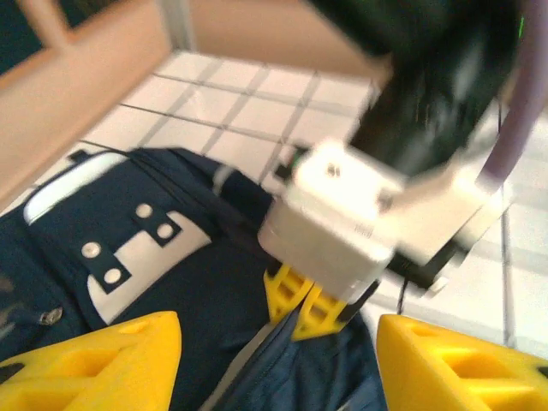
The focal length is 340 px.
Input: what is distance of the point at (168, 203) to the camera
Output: 34.8 centimetres
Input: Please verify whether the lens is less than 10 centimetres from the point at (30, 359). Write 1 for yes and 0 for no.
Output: 1
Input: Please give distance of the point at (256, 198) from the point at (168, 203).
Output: 9.2 centimetres
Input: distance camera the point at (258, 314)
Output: 26.1 centimetres
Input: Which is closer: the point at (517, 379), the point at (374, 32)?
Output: the point at (517, 379)
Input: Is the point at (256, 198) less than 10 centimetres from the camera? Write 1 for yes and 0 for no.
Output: 0
